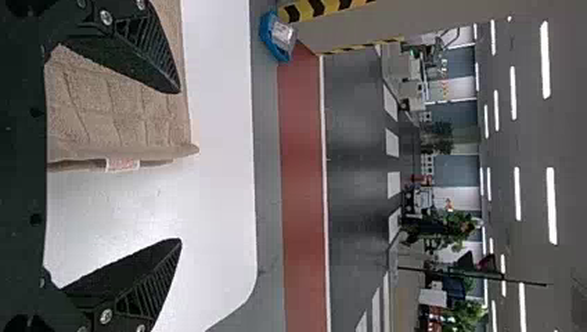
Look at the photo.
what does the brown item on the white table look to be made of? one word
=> Fabric
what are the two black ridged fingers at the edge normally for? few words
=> gripping and picking up objects
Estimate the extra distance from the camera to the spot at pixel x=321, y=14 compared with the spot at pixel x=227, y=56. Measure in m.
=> 1.69
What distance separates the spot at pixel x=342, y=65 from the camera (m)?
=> 3.69
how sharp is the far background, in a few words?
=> a bit blurry and grainy
